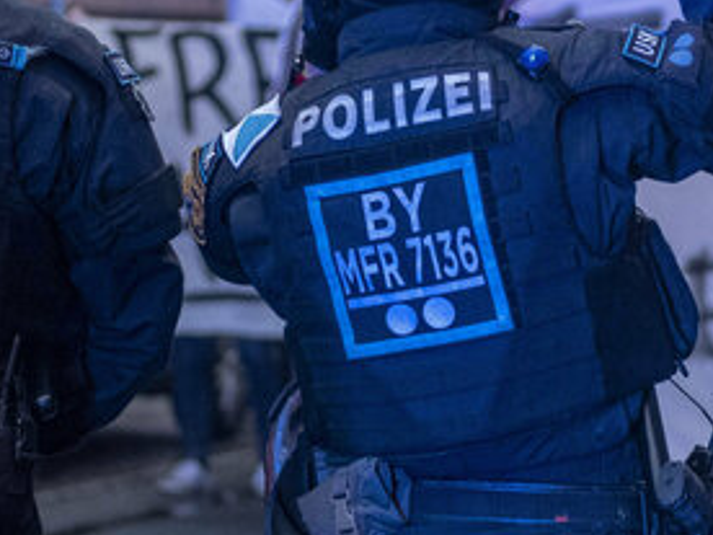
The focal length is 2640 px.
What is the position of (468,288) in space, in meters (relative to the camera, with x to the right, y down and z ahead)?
(0.16, 0.03, 3.70)

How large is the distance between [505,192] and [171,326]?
636mm

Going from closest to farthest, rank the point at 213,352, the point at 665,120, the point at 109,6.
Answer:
the point at 665,120 < the point at 213,352 < the point at 109,6

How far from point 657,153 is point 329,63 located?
624mm

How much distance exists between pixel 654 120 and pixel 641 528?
57 cm

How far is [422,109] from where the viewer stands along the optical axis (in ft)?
12.2

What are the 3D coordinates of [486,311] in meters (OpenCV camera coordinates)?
(0.18, 0.06, 3.70)

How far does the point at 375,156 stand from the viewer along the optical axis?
12.3 feet

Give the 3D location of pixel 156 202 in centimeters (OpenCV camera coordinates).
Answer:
(-30, -10, 390)

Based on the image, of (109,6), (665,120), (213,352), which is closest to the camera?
(665,120)

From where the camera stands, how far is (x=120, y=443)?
1250 centimetres

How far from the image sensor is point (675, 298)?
3773 millimetres

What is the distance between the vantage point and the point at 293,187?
3.81 meters

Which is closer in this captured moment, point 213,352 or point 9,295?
point 9,295

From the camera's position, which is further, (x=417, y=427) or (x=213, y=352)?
(x=213, y=352)

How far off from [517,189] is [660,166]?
0.20 meters

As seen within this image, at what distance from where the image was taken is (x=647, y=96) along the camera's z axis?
3.67 metres

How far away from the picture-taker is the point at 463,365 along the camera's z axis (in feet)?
12.1

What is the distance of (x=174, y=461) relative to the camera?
38.8 ft

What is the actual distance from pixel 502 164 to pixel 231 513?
6.90 meters

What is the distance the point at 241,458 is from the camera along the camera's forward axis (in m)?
12.1

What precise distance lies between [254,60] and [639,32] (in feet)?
22.0
